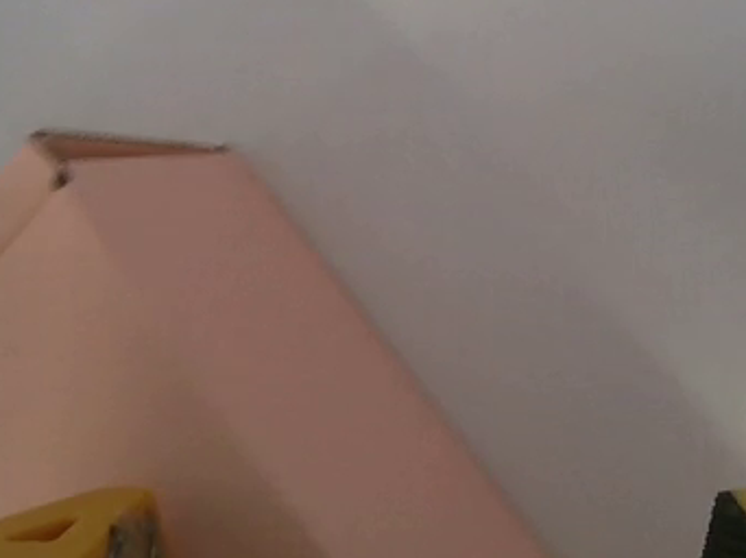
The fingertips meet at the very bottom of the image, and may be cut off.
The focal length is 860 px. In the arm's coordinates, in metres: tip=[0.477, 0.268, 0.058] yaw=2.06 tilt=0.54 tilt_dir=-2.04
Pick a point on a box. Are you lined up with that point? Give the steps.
Box: at (227, 437)
Spot straight below the gripper: (511, 452)
Error right in the image ~ -0.021 m
Error up in the image ~ 0.011 m
Image right, in the arm's axes = (cos(yaw), sin(yaw)) = (cos(2.06), sin(2.06)) = (-0.470, 0.883)
Image up, in the arm's axes = (-sin(yaw), cos(yaw)) = (-0.883, -0.470)
Move = error right * image right + error up * image up = -0.021 * (-0.470, 0.883) + 0.011 * (-0.883, -0.470) = (0.000, -0.024) m
New position = tip + move = (0.477, 0.268) + (0.000, -0.024) = (0.477, 0.244) m
Distance to move = sqrt(0.000**2 + (-0.024)**2) = 0.024 m
Lined up (within 0.02 m)? 0.024 >= 0.02, so no
